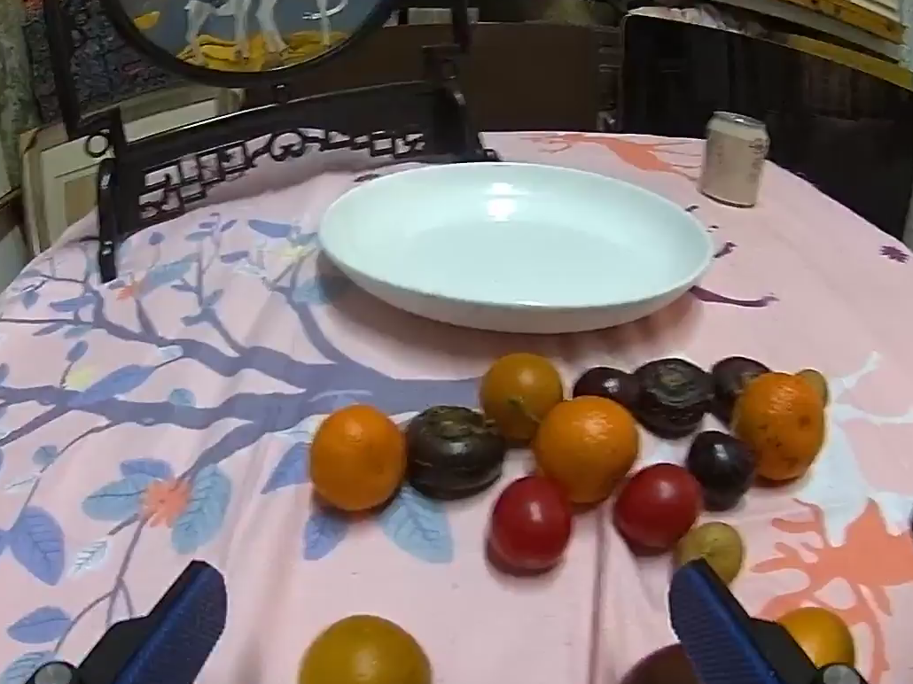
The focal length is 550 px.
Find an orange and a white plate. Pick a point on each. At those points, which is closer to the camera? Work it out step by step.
Orange: pixel (359, 447), depth ≈ 18.9 cm
White plate: pixel (512, 247), depth ≈ 36.8 cm
Comparison: 18.9 < 36.8
Closer: orange
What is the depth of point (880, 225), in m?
1.15
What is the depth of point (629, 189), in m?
0.40
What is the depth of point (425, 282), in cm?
33.1
